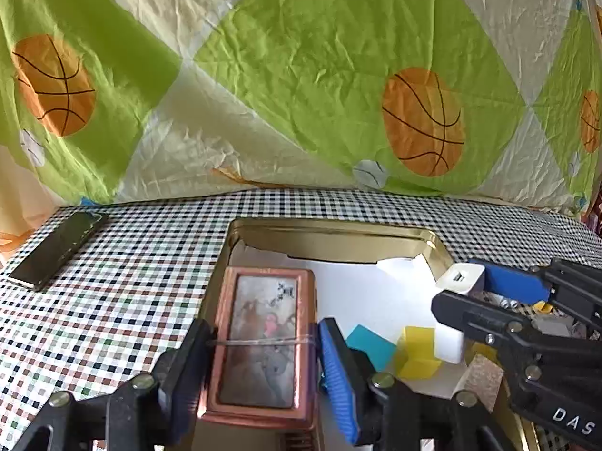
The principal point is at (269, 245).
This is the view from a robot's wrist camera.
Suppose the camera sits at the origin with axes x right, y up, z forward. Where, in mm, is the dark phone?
(-255, 17, 315)
